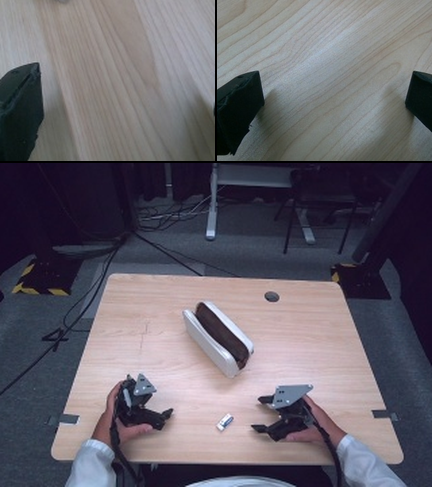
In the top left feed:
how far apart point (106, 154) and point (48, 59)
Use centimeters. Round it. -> 5 cm
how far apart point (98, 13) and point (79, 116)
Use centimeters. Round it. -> 5 cm
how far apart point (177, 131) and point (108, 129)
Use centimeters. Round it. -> 3 cm
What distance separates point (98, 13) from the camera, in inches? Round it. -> 5 in
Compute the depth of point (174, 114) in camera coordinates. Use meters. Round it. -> 0.10 m
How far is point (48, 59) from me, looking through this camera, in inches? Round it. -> 5 in
